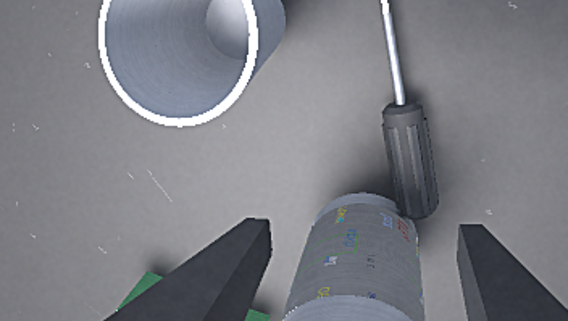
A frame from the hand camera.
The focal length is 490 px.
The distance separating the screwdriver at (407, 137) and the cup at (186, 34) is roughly 12.7 cm.
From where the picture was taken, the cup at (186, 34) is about 25.0 cm away.
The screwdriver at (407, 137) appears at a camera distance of 24.7 cm.
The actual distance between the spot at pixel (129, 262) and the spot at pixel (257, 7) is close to 23.2 cm.
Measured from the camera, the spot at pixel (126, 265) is 34.6 cm away.
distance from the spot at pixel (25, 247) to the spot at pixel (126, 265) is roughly 10.1 cm
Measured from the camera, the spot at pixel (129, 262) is 34.4 cm away.
